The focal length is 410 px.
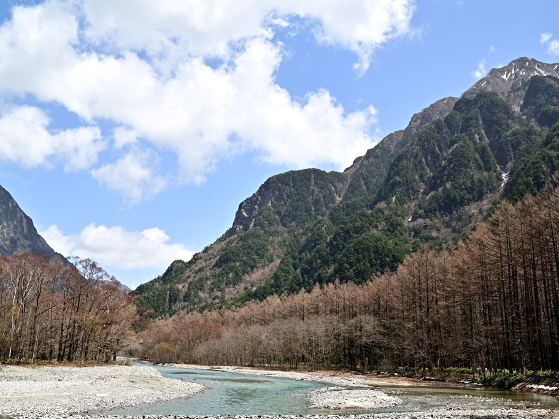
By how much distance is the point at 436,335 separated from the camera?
193ft

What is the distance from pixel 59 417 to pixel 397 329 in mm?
57606

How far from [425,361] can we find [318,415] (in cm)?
4279

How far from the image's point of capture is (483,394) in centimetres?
3547

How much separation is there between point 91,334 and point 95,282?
8.64 m

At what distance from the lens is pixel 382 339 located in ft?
221

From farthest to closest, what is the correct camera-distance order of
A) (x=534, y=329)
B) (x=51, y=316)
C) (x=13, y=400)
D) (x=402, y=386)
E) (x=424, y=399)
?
(x=51, y=316), (x=402, y=386), (x=534, y=329), (x=424, y=399), (x=13, y=400)

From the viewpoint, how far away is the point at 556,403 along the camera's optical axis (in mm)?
26538

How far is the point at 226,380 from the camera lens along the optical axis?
6060cm

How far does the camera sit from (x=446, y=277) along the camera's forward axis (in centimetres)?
6031

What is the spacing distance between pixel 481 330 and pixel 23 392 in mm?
48297

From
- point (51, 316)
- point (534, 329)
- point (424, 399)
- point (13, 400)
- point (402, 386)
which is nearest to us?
point (13, 400)

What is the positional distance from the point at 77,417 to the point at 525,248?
40.7 m

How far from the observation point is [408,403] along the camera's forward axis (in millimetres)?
30378

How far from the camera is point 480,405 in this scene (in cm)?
2753

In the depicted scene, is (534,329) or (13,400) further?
(534,329)

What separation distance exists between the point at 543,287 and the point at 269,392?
31497mm

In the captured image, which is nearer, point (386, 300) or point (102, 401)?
point (102, 401)

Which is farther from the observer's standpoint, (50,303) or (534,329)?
(50,303)

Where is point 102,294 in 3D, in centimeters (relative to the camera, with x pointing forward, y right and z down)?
(7300, -3155, 1509)

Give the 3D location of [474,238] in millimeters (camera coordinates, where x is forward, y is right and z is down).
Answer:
(54405, 26316, 3982)

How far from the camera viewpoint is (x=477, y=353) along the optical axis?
52.4m

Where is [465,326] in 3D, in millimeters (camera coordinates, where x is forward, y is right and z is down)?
(54737, 25299, 15931)
